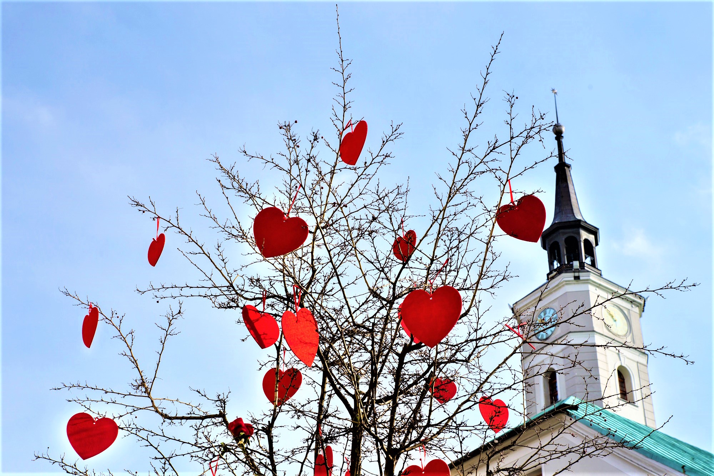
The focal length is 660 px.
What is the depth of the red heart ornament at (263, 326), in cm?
358.0
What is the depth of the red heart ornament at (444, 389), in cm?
369.5
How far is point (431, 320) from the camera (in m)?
3.096
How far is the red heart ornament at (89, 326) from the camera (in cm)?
370.5
